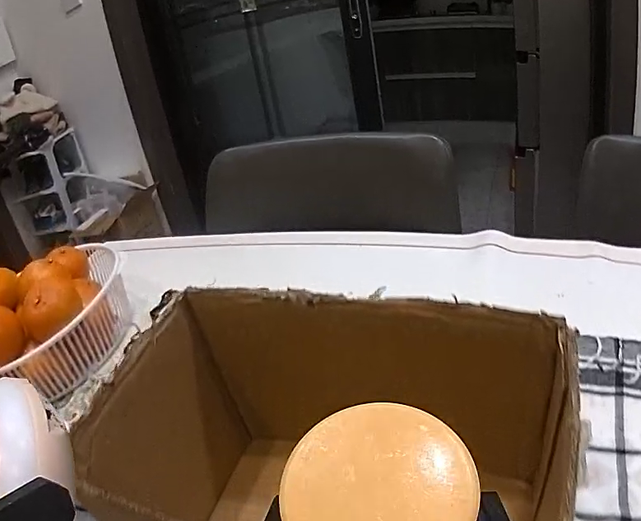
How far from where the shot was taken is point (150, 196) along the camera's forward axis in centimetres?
181.0

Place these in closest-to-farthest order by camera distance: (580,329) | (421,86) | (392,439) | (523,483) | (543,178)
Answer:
(392,439), (523,483), (580,329), (543,178), (421,86)

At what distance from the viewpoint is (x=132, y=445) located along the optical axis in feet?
0.87

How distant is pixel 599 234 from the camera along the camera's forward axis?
22.81 inches

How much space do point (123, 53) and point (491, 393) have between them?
171.2 centimetres

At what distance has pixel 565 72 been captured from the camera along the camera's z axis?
4.428 feet

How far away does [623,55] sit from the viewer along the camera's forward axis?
106.6 centimetres

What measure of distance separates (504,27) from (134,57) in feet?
7.47

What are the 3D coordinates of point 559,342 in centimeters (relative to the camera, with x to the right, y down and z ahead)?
(11.2, 3.5, 21.7)

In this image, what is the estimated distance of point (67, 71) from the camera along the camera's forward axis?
1.66 metres

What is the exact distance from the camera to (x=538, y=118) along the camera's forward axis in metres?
1.49

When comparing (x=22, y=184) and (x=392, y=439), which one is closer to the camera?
(x=392, y=439)

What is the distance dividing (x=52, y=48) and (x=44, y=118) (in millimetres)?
274

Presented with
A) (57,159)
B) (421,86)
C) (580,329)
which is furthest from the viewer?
(421,86)

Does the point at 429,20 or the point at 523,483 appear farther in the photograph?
the point at 429,20

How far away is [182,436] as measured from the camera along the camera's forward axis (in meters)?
0.31

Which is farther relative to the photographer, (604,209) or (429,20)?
(429,20)

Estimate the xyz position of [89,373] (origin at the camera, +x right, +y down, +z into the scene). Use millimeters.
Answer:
(-261, 112, 516)

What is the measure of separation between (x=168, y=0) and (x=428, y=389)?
1687mm

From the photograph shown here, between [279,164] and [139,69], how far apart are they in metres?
1.21

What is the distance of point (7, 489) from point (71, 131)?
1943 millimetres

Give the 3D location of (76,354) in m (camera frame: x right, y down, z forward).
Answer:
(-0.265, 0.087, 0.496)

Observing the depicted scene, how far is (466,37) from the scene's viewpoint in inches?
116.45
